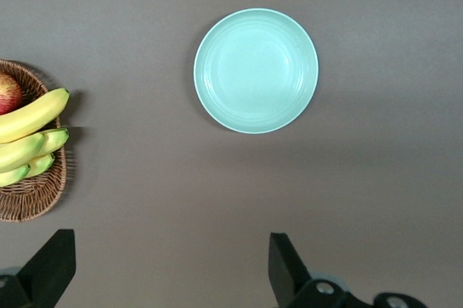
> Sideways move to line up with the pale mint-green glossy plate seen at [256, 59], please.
11.2 centimetres right
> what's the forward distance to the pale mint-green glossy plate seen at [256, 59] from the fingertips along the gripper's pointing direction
39.1 centimetres
